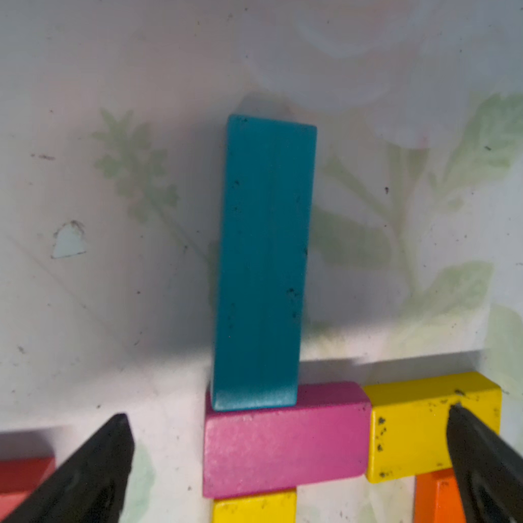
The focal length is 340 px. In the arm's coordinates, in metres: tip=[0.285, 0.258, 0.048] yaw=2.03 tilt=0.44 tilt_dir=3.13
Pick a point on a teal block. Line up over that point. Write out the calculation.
Teal block: pixel (263, 255)
Where the gripper would land: (267, 379)
Offset right in the picture ≈ -0.002 m
Offset up in the picture ≈ 0.040 m
Picture right, in the arm's axes = (cos(yaw), sin(yaw)) = (cos(2.03), sin(2.03)) = (-0.443, 0.896)
Picture up, in the arm's axes = (-sin(yaw), cos(yaw)) = (-0.896, -0.443)
Move = offset right * picture right + offset up * picture up = -0.002 * (-0.443, 0.896) + 0.040 * (-0.896, -0.443) = (-0.035, -0.020) m
New position = tip + move = (0.285, 0.258) + (-0.035, -0.020) = (0.250, 0.238) m
Distance to move = sqrt((-0.035)^2 + (-0.020)^2) = 0.040 m
Already lined up (within 0.02 m)? 0.040 >= 0.02, so no
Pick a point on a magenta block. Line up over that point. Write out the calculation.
Magenta block: pixel (285, 441)
Where the gripper would land: (267, 379)
Offset right in the picture ≈ 0.006 m
Offset up in the picture ≈ -0.021 m
Picture right, in the arm's axes = (cos(yaw), sin(yaw)) = (cos(2.03), sin(2.03)) = (-0.443, 0.896)
Picture up, in the arm's axes = (-sin(yaw), cos(yaw)) = (-0.896, -0.443)
Move = offset right * picture right + offset up * picture up = 0.006 * (-0.443, 0.896) + (-0.021) * (-0.896, -0.443) = (0.016, 0.015) m
New position = tip + move = (0.285, 0.258) + (0.016, 0.015) = (0.301, 0.273) m
Distance to move = sqrt(0.016^2 + 0.015^2) = 0.022 m
Already lined up (within 0.02 m)? 0.022 >= 0.02, so no
